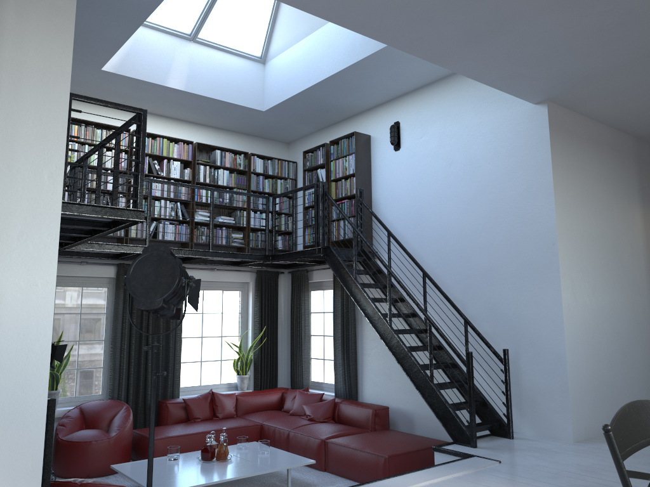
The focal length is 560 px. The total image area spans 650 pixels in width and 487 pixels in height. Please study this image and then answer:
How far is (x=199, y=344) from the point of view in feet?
26.5

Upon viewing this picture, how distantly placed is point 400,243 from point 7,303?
4815mm

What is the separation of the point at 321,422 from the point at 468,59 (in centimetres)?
465

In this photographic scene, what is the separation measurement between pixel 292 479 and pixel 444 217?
333 cm

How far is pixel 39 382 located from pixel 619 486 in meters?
3.70

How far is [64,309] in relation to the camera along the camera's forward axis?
704cm

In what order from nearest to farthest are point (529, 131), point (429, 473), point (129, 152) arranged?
point (429, 473), point (529, 131), point (129, 152)

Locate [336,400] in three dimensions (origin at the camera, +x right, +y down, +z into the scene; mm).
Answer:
(145, 2339, 7322)

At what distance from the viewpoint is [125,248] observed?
6542mm

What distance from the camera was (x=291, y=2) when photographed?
3.89 meters

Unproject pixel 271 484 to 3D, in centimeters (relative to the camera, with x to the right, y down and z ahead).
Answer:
(-54, 268, 573)

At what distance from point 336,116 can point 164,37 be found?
2.56 metres

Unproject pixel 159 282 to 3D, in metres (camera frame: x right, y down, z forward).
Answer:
(-0.91, 0.34, 3.10)

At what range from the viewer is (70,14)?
284cm

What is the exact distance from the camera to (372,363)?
23.9 ft

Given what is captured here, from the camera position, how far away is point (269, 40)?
766cm

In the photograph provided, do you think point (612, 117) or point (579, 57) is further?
point (612, 117)

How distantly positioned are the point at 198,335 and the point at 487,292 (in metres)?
4.21

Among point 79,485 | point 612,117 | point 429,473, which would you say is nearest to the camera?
point 79,485

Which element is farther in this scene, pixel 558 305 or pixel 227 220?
pixel 227 220

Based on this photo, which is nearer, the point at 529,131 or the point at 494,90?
the point at 529,131

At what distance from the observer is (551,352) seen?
5.40m

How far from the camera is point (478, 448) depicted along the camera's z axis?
4979 millimetres
